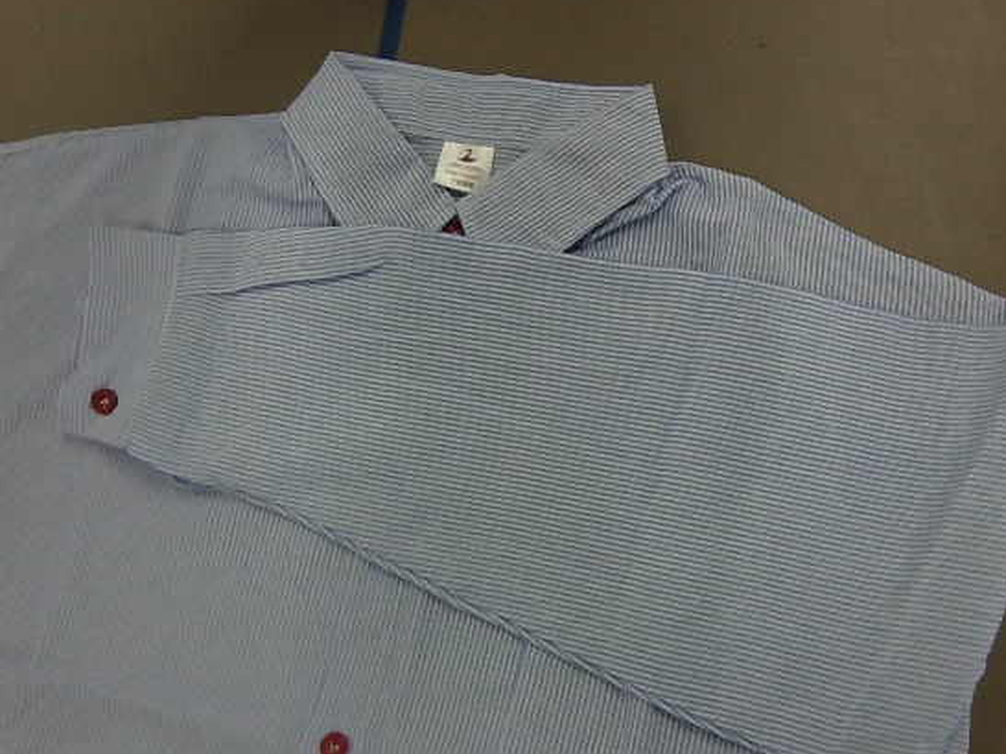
Please tell me how long the collar is. Give it in centimeters. -> ~18.6 centimetres
